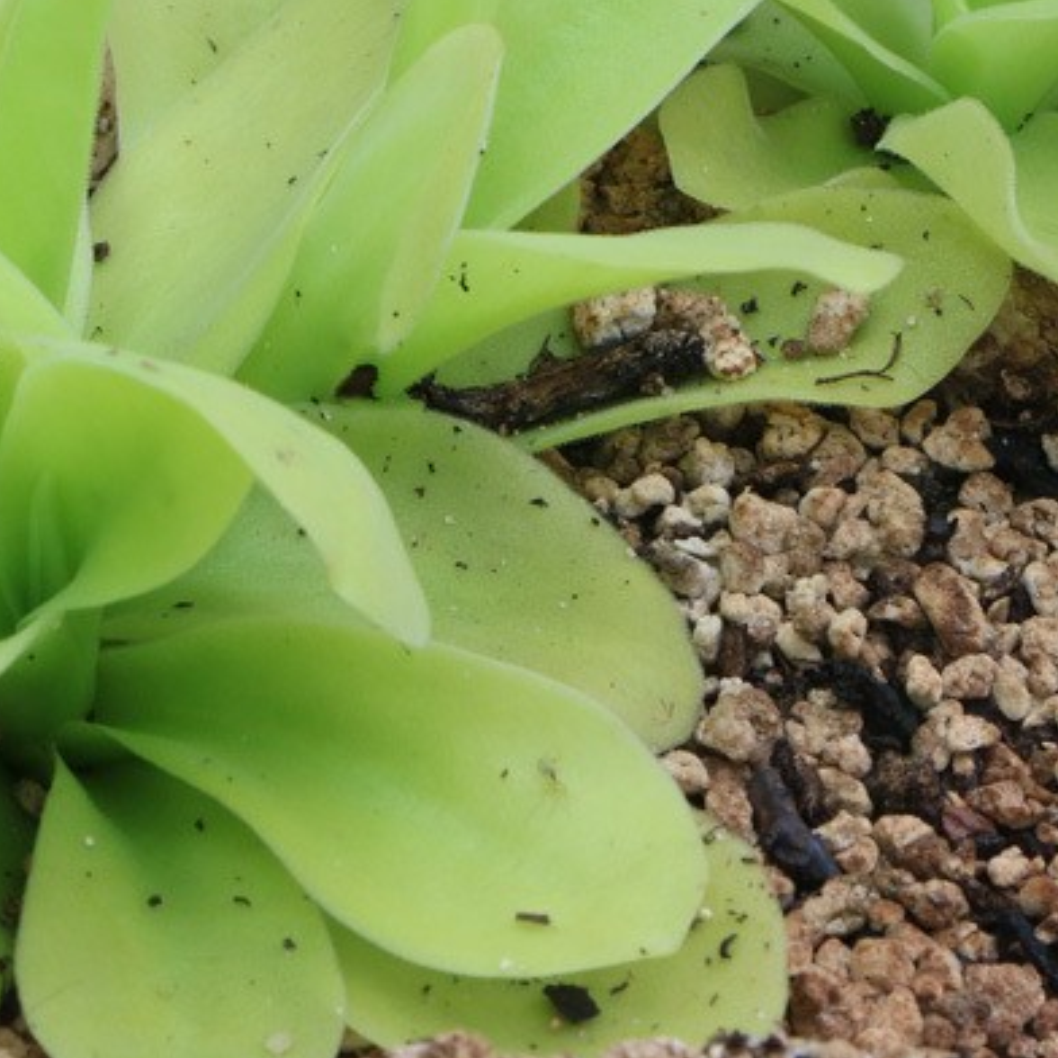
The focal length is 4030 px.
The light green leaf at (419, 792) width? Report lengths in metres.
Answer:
0.043 metres
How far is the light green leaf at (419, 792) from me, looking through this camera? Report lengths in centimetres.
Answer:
58.4 centimetres
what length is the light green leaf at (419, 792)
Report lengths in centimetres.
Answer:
9.3 centimetres
